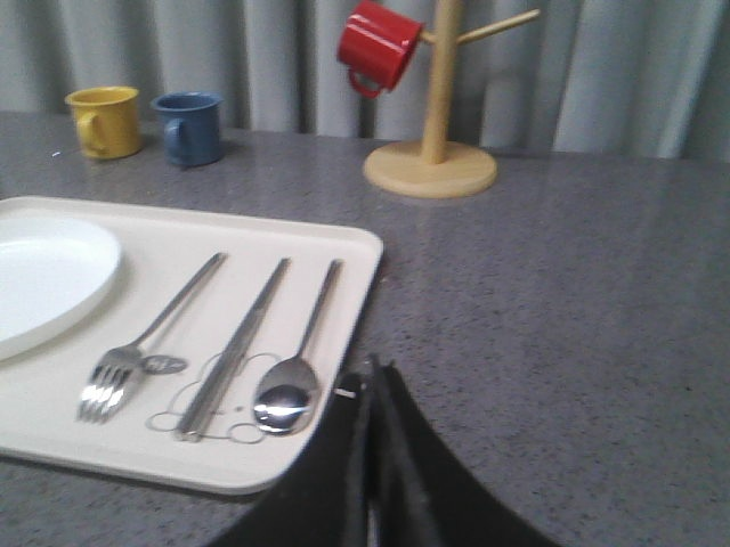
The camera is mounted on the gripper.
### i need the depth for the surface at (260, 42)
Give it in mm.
699 mm

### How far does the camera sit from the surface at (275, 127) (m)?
0.752 m

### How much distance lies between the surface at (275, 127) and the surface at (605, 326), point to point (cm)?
51.0 cm

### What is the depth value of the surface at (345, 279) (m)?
0.436 m

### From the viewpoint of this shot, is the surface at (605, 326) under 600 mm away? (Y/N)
Y

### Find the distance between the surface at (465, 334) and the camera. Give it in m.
0.383 m

